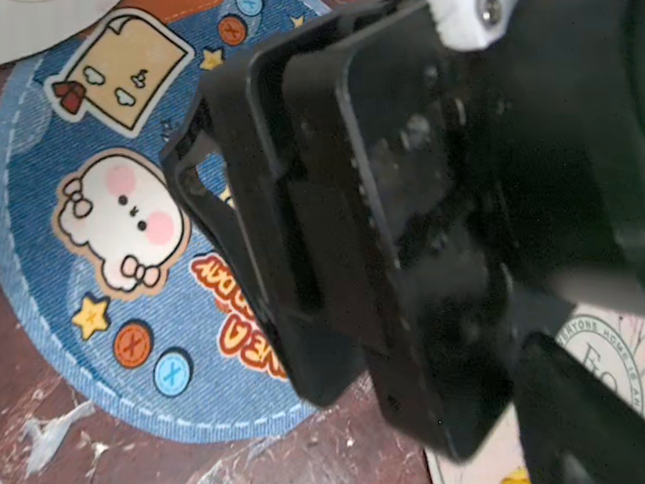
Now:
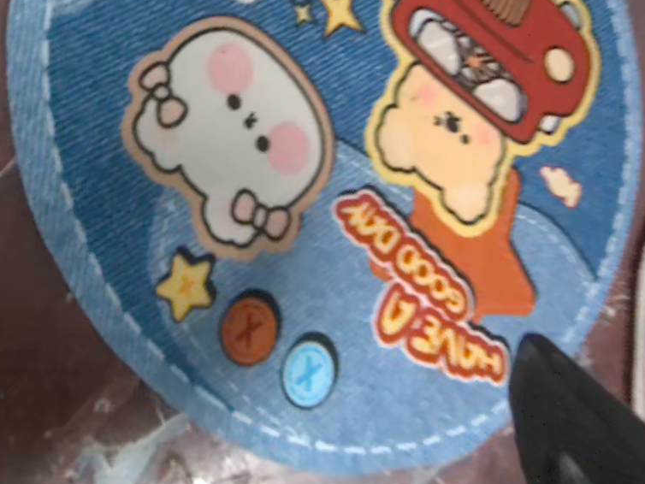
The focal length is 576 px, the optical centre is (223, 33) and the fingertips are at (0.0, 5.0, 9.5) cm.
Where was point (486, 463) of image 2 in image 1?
[303, 439]
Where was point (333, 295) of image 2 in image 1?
[189, 322]
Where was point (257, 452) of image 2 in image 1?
[138, 426]
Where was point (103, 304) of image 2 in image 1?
[39, 329]
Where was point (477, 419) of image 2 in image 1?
[294, 407]
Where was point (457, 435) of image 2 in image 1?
[279, 418]
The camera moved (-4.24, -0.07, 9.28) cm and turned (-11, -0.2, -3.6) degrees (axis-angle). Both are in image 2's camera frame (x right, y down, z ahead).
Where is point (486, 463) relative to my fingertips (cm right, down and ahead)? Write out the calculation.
In image 1: (303, 439)
Lens distortion: small
Corrected for the turn = (303, 439) rotated by (11, 0.2, 3.6) degrees = (277, 295)
Shift in x = 277 - 486 = -209 px
Pixels from centre = 277 - 223 = 54 px
Depth = (focal length * move right - pixels from centre * move ahead) / shift = (576 * (-4.24) - 54 * 9.28) / (-209) = (-2442.24 - 501.12) / (-209) = -2943.36 / (-209) = 14.1 cm
Right of the camera ≈ 6.4 cm
Down from the camera ≈ 9.9 cm
From the fingertips = (right, down, depth) - fingertips = (6.4, 9.9, 14.1) - (0.0, 5.0, 9.5) = (6.4, 4.9, 4.6) cm
Between the fingers? no
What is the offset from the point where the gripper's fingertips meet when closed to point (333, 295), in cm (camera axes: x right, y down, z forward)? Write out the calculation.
In image 1: (189, 322)
Lens distortion: small
Corrected for the turn = (189, 322) rotated by (11, 0.2, 3.6) degrees = (180, 192)
Shift in x = 180 - 333 = -153 px
Pixels from centre = 180 - 223 = -43 px
Depth = (focal length * move right - pixels from centre * move ahead) / shift = (576 * (-4.24) - (-43) * 9.28) / (-153) = (-2442.24 - (-399.04)) / (-153) = -2043.2 / (-153) = 13.4 cm
Right of the camera ≈ 2.5 cm
Down from the camera ≈ 5.7 cm
From the fingertips = (right, down, depth) - fingertips = (2.5, 5.7, 13.4) - (0.0, 5.0, 9.5) = (2.5, 0.7, 3.9) cm
Between the fingers? no
